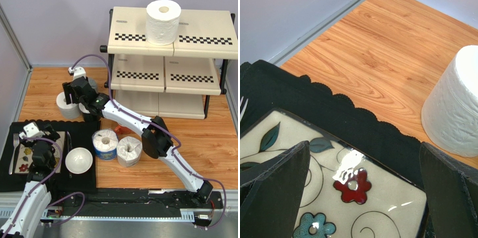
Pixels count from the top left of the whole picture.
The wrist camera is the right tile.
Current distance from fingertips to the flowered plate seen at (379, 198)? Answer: 100 mm
